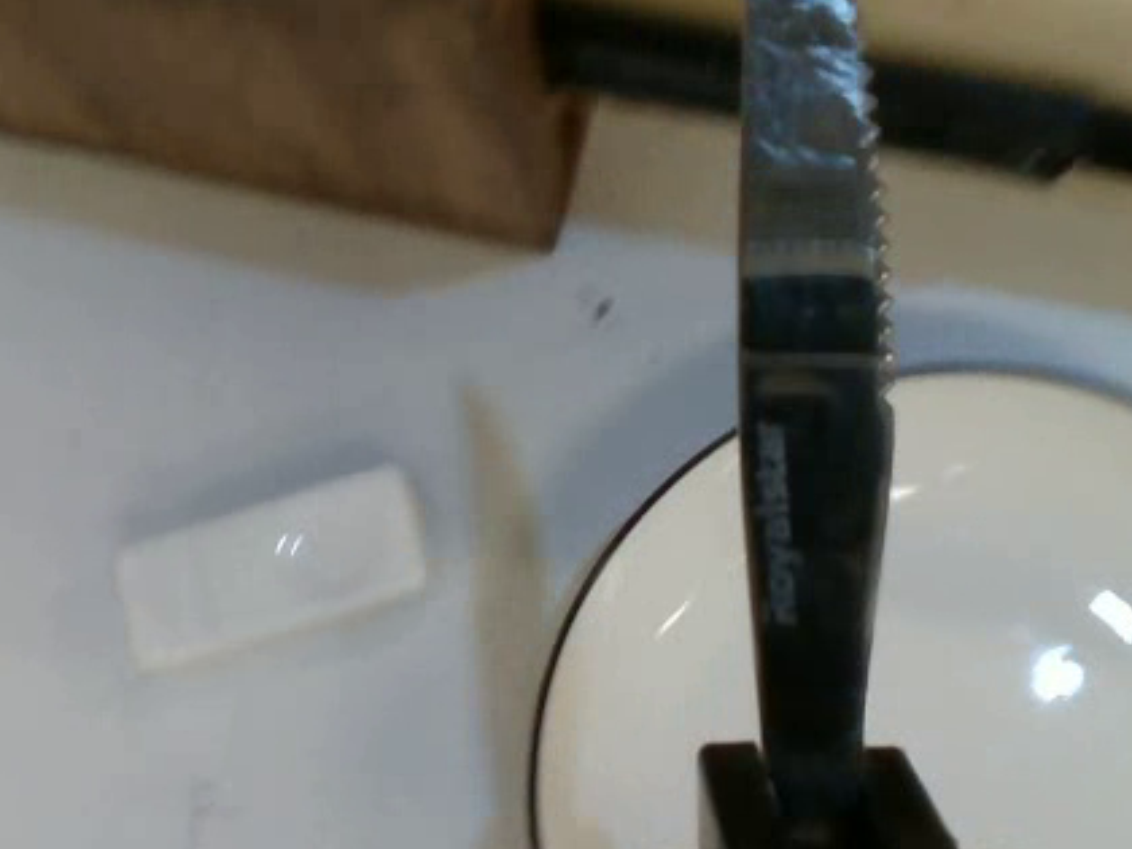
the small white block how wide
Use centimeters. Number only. 3.2
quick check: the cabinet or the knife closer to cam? knife
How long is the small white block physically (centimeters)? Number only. 7.4
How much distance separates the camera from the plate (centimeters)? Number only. 37.1
